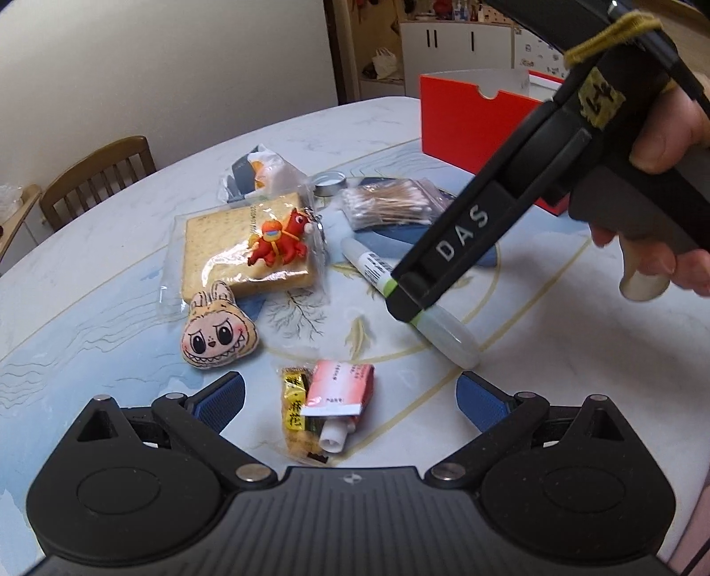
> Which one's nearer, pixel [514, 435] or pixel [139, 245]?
pixel [514, 435]
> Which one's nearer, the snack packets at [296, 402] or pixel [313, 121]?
snack packets at [296, 402]
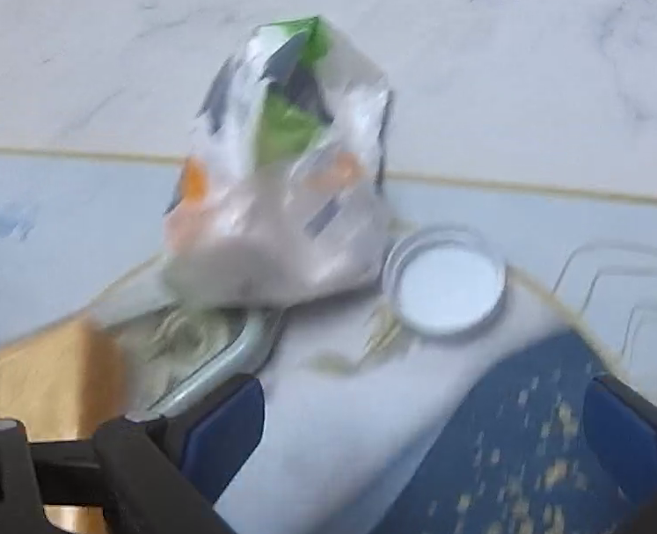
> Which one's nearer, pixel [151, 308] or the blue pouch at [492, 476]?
blue pouch at [492, 476]
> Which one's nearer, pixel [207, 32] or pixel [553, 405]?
pixel [553, 405]
